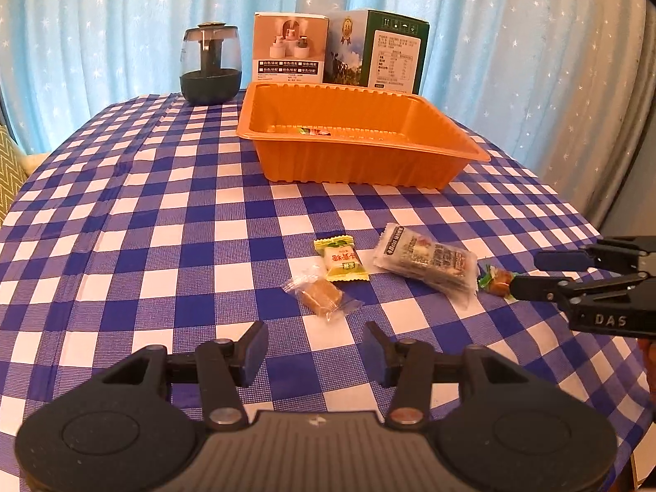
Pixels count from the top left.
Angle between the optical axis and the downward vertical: 49 degrees
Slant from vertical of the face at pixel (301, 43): 3 degrees
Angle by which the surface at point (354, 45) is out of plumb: 0 degrees
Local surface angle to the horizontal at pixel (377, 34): 88 degrees
